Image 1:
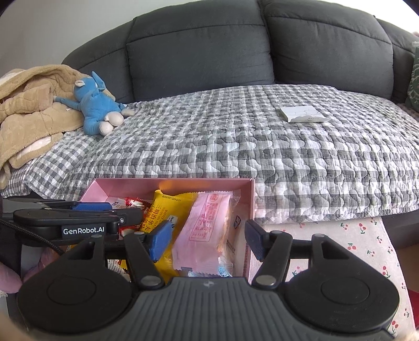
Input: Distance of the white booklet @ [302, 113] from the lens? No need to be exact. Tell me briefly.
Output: 333 mm, roughly.
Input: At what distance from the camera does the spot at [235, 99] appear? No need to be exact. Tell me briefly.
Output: Estimated at 516 mm.
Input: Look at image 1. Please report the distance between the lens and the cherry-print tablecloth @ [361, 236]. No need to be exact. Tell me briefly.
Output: The cherry-print tablecloth @ [361, 236] sits about 200 mm away.
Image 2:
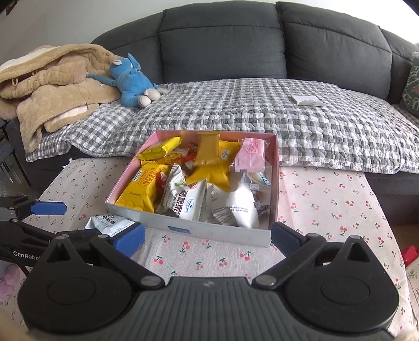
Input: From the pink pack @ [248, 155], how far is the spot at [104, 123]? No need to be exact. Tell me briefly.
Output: About 512 mm, straight-line.
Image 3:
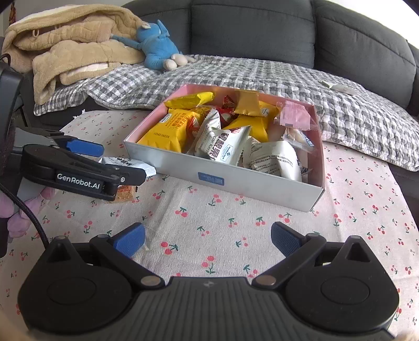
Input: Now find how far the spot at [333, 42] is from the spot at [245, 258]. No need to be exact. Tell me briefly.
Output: Straight line: 919 mm.
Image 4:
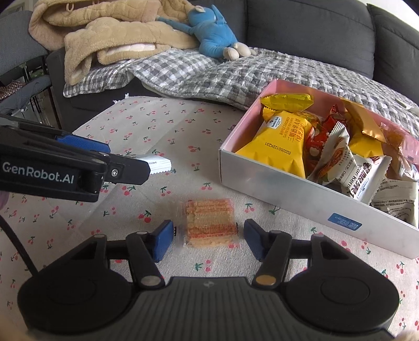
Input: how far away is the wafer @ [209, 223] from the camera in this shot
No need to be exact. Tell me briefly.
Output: Around 137 mm.
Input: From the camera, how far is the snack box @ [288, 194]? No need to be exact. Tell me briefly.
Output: Roughly 157 mm from the viewpoint.
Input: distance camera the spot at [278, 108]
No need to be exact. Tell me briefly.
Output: Estimated at 225 mm.
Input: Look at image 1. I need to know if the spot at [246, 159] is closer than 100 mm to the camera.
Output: No.
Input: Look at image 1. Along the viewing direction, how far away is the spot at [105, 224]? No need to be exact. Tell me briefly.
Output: The depth is 134 mm.
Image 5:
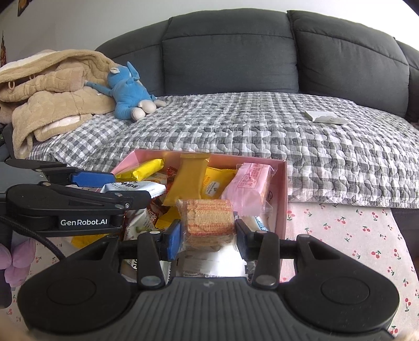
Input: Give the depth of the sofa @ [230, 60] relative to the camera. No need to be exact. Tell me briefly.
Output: I'd say 656 mm.
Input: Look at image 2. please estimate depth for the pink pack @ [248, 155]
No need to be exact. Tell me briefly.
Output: 265 mm from the camera.
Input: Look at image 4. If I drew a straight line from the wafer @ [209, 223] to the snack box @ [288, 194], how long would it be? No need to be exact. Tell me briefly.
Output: Straight line: 73 mm.
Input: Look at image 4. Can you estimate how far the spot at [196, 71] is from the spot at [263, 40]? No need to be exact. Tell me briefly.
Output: They're about 408 mm apart.
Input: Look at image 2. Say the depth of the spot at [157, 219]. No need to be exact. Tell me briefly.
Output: Its depth is about 259 mm.
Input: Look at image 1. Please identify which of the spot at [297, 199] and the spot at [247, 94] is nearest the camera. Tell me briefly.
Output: The spot at [297, 199] is closer to the camera.
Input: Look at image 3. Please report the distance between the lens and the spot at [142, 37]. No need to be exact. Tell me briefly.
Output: 637 mm.
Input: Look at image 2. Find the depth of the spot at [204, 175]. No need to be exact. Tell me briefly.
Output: The spot at [204, 175] sits about 304 mm away.
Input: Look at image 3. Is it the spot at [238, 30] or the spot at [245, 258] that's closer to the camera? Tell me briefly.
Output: The spot at [245, 258] is closer.
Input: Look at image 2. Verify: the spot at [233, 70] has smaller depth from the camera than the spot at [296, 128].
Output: No.
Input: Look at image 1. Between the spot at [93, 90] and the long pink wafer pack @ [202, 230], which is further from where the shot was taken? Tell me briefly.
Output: The spot at [93, 90] lies farther out.
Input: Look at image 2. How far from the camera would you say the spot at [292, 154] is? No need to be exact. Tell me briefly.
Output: It's 355 mm away.
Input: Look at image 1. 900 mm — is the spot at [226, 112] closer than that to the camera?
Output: Yes.
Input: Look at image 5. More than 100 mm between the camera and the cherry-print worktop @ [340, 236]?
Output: Yes.
